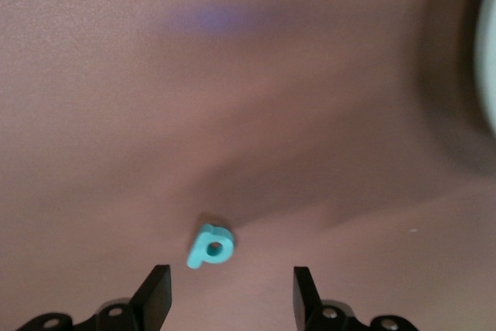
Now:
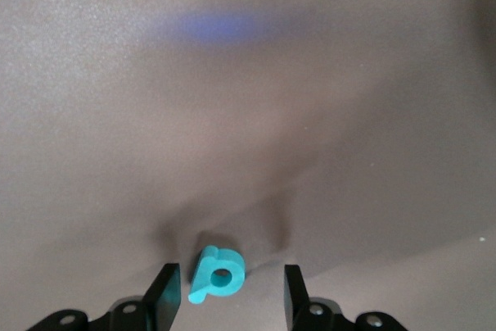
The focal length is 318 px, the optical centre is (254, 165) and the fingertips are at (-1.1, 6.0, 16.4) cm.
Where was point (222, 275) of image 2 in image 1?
[216, 247]
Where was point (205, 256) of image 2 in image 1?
[203, 231]
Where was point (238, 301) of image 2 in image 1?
[227, 266]
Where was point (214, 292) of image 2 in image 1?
[208, 260]
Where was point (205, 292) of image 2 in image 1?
[201, 259]
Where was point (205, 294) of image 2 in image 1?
[201, 261]
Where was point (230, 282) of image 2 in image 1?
[222, 252]
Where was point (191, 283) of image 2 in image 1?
[189, 252]
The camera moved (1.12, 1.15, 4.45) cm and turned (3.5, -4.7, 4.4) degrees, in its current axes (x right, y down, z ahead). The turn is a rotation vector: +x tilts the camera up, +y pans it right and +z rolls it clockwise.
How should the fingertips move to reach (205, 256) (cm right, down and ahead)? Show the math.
Same point in image 1: (203, 231)
Lens distortion: small
With the camera's turn undone = (203, 231) rotated by (-3.5, 4.7, -4.4) degrees = (235, 254)
Parallax in x = 235 - 205 = 30 px
Pixels from centre = 235 - 254 = -19 px
Depth = (focal length * move right - pixels from centre * move ahead) / parallax = (318 * 1.12 - (-19) * 4.45) / 30 = (356.16 - (-84.55)) / 30 = 440.71 / 30 = 14.7 cm
Right of the camera = (x - centre x) * depth / focal length = (205 - 254) * 14.7 / 318 = -2.3 cm
Down from the camera = (y - centre y) * depth / focal length = (256 - 165) * 14.7 / 318 = 4.2 cm
Offset = (right, down, depth) - fingertips = (-2.3, 4.2, 14.7) - (-1.1, 6.0, 16.4) = (-1.2, -1.8, -1.7) cm
Between the fingers? no
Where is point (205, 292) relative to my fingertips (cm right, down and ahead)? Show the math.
Same point in image 1: (201, 259)
Lens distortion: small
With the camera's turn undone = (201, 259) rotated by (-3.5, 4.7, -4.4) degrees = (235, 282)
Parallax in x = 235 - 205 = 30 px
Pixels from centre = 235 - 254 = -19 px
Depth = (focal length * move right - pixels from centre * move ahead) / parallax = (318 * 1.12 - (-19) * 4.45) / 30 = (356.16 - (-84.55)) / 30 = 440.71 / 30 = 14.7 cm
Right of the camera = (x - centre x) * depth / focal length = (205 - 254) * 14.7 / 318 = -2.3 cm
Down from the camera = (y - centre y) * depth / focal length = (292 - 165) * 14.7 / 318 = 5.9 cm
Offset = (right, down, depth) - fingertips = (-2.3, 5.9, 14.7) - (-1.1, 6.0, 16.4) = (-1.2, -0.1, -1.7) cm
Between the fingers? yes
